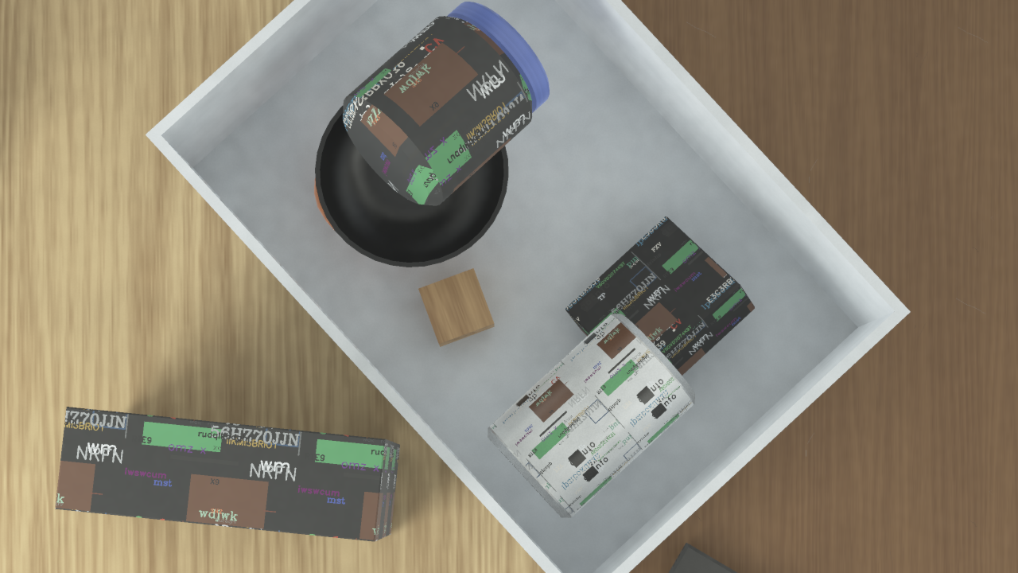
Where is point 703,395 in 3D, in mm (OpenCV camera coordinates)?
(125, 70, 1777)

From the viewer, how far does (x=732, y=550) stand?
5.823 ft

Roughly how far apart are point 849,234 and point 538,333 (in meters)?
0.212

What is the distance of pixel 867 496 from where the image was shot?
1.778m

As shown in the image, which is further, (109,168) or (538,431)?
(109,168)

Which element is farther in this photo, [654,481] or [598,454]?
[654,481]

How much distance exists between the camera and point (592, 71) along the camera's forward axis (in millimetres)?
1791

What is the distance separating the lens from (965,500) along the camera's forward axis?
5.832ft

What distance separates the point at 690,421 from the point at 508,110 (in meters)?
0.279

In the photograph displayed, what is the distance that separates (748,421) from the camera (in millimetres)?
1776

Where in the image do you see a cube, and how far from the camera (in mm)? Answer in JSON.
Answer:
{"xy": [456, 307], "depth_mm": 1743}

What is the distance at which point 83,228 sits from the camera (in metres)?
1.786

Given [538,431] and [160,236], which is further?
[160,236]

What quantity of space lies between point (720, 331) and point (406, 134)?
26.9 cm

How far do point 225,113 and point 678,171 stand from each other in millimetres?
297

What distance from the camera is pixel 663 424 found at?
5.424 feet

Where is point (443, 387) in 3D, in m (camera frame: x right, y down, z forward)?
(-0.042, 0.065, 1.777)

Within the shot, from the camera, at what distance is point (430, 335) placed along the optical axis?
1.779 meters
